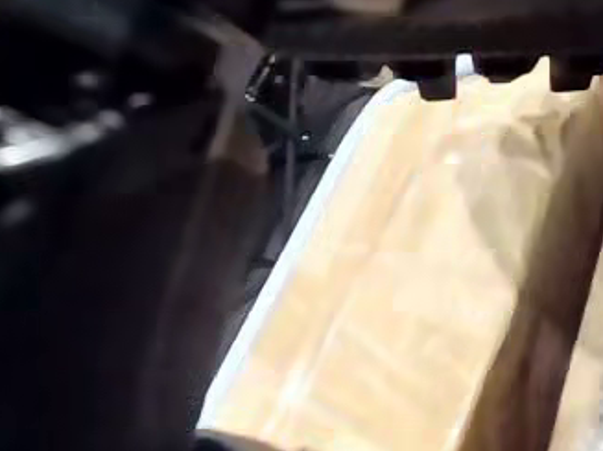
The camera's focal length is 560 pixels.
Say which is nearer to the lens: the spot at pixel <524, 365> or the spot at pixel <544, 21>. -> the spot at pixel <544, 21>
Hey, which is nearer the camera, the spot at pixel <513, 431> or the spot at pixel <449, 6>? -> the spot at pixel <449, 6>
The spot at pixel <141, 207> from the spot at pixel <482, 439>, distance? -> 12.3 cm
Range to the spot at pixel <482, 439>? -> 14.4 cm
